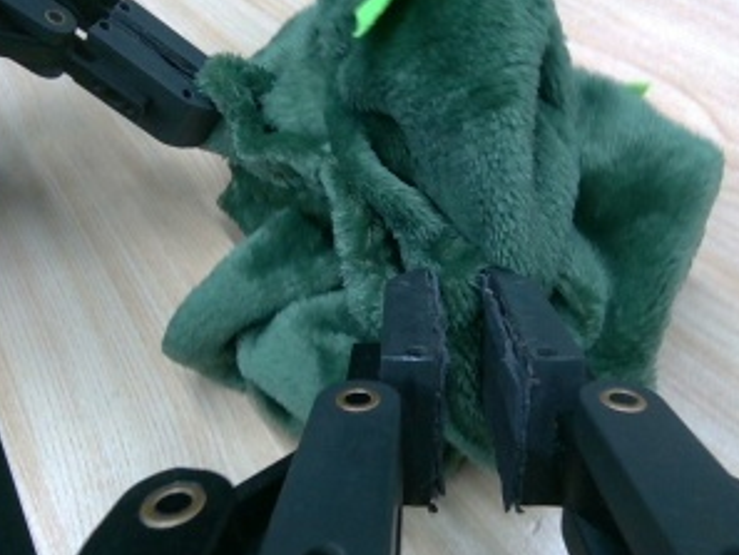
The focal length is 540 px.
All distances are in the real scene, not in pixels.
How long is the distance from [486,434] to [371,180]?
5.5 centimetres

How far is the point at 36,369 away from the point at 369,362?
157 millimetres

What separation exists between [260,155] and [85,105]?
0.178m

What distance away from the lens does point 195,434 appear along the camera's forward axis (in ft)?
0.544

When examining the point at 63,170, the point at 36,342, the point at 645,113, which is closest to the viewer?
the point at 645,113

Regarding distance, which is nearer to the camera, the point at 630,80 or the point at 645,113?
the point at 645,113

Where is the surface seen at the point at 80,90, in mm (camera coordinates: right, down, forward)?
(-148, -96, 289)

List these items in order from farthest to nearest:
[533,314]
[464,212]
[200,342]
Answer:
1. [200,342]
2. [464,212]
3. [533,314]

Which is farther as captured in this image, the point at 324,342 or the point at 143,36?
the point at 143,36

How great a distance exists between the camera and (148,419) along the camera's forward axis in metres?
0.172

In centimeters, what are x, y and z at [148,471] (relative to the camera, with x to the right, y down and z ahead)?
(-6.4, 5.7, 16.2)

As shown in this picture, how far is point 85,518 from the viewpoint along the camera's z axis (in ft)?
0.520

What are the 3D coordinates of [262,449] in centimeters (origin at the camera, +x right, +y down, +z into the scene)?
(-3.0, 4.9, 15.7)

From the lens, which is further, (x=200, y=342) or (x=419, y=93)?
(x=200, y=342)

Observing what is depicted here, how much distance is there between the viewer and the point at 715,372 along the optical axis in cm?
13.9

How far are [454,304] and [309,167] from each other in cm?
6.3

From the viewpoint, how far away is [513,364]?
78 millimetres

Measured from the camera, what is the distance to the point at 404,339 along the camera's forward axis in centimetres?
7.9

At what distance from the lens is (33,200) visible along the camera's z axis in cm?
24.7

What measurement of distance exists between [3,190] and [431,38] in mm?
223

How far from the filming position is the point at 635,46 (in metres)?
0.216

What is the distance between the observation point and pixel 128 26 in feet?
0.543
